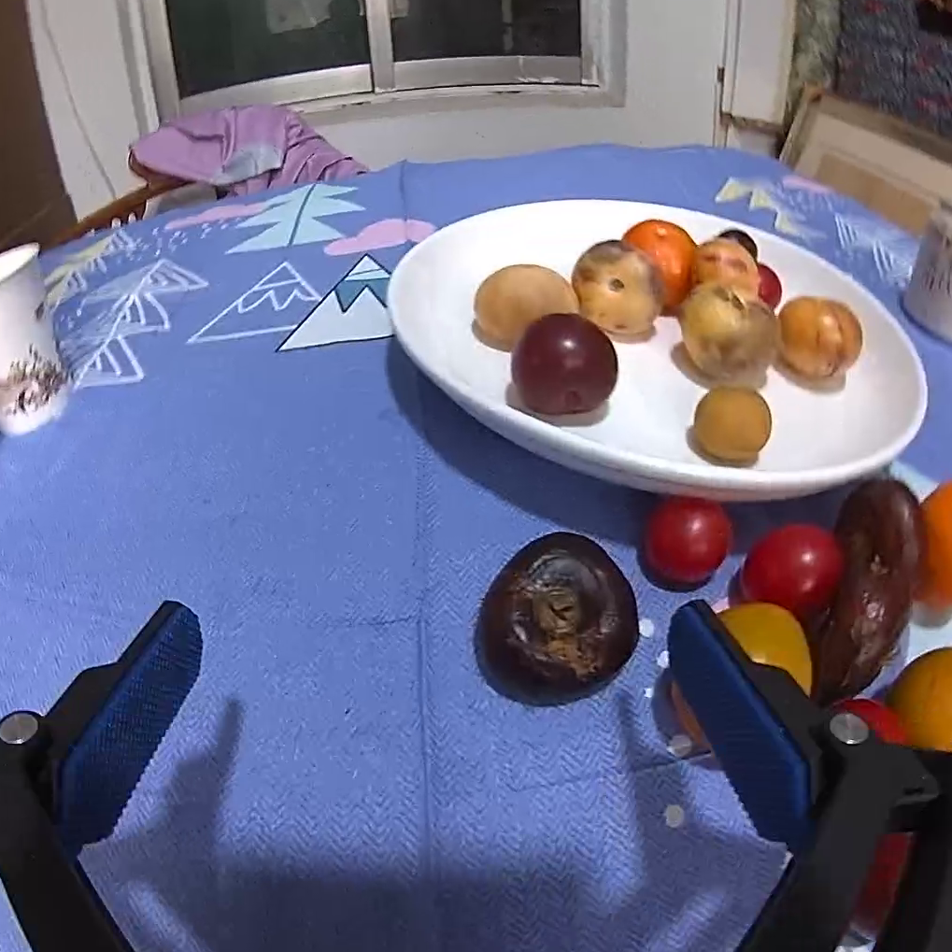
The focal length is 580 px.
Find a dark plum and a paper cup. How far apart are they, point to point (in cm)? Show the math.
Dark plum: pixel (564, 364), depth ~ 19.6 cm
Paper cup: pixel (4, 336), depth ~ 22.0 cm
Offset across the image ~ 25.6 cm
Depth offset = 22.0 - 19.6 = 2.4 cm
Distance = sqrt(offset across the image**2 + depth offset**2) = sqrt(25.6**2 + 2.4**2) = 25.7 cm
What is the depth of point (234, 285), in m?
0.352
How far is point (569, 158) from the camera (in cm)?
52.4
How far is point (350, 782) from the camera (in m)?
0.129
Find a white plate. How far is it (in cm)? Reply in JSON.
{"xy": [877, 430], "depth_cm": 18.3}
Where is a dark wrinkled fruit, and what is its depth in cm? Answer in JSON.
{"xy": [557, 618], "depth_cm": 14.2}
